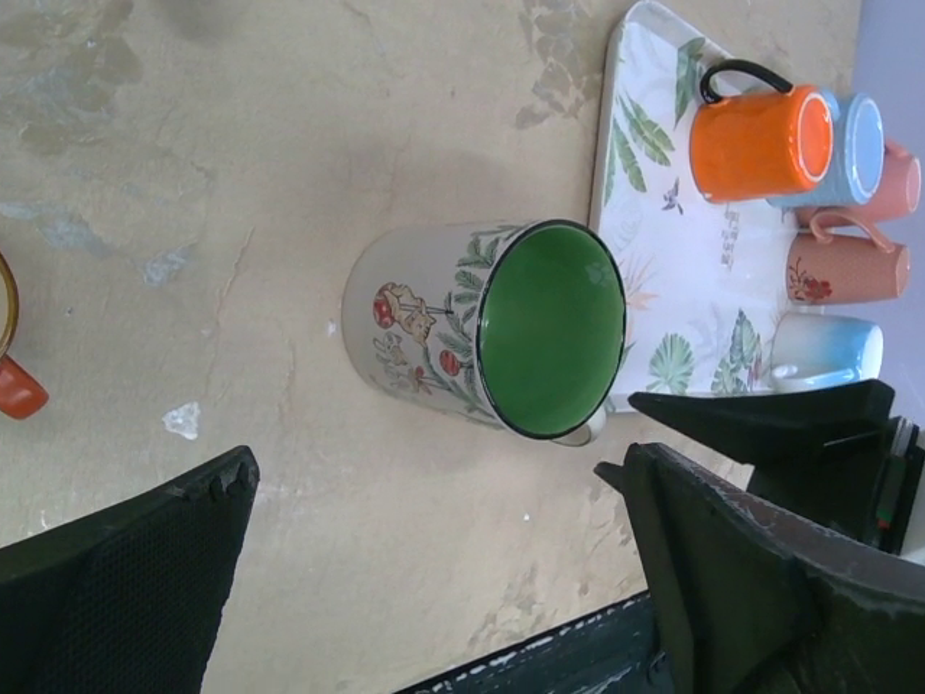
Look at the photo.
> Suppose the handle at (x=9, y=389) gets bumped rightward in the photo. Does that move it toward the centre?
yes
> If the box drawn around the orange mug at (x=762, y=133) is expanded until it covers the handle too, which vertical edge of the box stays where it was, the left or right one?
right
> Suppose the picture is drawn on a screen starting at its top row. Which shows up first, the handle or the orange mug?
the orange mug
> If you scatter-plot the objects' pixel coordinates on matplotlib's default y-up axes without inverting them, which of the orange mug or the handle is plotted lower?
the orange mug
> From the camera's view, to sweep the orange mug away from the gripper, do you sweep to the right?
yes
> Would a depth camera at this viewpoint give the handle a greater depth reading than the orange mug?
no
